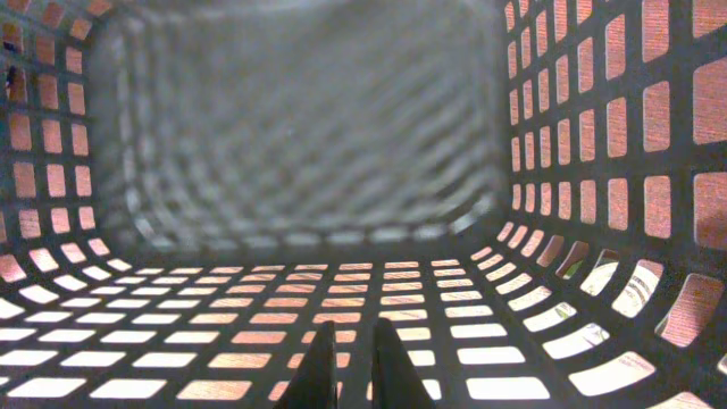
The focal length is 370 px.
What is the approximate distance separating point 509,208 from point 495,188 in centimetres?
2.0

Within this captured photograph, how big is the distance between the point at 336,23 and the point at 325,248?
19.6 cm

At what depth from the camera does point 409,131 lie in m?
0.315

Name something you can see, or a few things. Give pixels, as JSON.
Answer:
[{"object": "slotted wall", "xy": [569, 169]}]

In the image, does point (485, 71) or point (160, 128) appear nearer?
point (485, 71)

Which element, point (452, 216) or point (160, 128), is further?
point (160, 128)

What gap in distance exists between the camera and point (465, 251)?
308mm

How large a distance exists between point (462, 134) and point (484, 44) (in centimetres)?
7.6

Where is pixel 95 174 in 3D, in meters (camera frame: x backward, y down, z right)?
(-0.330, -0.026, -0.238)

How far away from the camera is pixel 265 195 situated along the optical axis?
33.0cm

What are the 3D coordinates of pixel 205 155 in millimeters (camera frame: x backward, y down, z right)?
(-336, -44, -142)

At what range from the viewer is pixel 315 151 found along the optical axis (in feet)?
1.066

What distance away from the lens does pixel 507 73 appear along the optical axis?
298mm

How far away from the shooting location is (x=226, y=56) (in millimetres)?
331

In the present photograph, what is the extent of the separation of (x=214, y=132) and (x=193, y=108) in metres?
0.030

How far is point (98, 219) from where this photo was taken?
32.6 cm

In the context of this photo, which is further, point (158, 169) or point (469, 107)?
point (158, 169)

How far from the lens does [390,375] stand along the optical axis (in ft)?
0.218
